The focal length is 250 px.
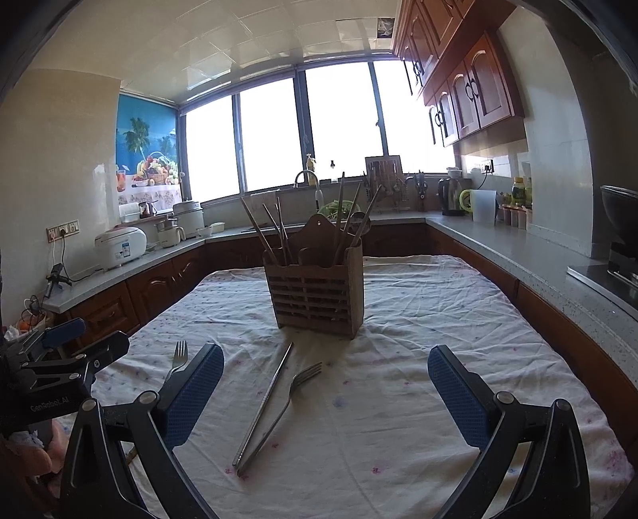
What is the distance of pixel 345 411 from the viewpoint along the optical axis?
0.231 m

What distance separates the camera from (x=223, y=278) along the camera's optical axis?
2.404ft

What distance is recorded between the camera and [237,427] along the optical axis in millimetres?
214

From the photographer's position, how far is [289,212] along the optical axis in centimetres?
193.5

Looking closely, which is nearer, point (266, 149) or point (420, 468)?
point (420, 468)

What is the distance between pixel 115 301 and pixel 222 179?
5.567 feet

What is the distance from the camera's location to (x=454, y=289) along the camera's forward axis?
1.548 ft

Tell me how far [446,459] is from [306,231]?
37.8cm

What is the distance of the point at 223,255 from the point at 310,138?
1241 mm

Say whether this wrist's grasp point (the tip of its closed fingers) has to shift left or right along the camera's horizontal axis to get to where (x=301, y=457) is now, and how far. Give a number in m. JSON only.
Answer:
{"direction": "left", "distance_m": 0.022}

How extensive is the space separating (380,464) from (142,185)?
7.695 feet

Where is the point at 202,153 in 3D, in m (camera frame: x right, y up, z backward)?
(-1.242, 1.238, -2.076)

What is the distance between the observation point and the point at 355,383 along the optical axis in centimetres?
27.3

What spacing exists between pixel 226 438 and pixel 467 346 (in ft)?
1.065

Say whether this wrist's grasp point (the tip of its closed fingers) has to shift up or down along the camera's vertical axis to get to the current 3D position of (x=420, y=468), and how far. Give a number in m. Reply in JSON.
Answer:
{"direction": "down", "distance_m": 0.128}

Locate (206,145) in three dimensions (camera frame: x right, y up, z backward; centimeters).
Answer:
(-119.2, 131.1, -204.5)

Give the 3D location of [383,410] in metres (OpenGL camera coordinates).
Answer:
(0.063, -0.143, -0.225)

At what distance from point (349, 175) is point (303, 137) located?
0.534 meters

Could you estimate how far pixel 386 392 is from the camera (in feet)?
0.820

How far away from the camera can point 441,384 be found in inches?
3.58

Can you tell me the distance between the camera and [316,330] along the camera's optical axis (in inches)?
15.80

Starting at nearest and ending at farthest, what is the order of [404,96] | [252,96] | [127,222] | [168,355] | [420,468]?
[420,468] → [168,355] → [127,222] → [404,96] → [252,96]

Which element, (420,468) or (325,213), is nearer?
(420,468)

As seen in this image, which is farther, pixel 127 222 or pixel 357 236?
pixel 127 222

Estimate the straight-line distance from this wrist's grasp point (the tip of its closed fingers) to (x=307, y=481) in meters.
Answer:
0.142

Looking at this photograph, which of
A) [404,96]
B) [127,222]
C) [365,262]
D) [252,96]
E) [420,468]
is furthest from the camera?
[252,96]

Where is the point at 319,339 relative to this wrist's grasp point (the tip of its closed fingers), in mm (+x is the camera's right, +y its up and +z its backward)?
(-7, -66, -244)
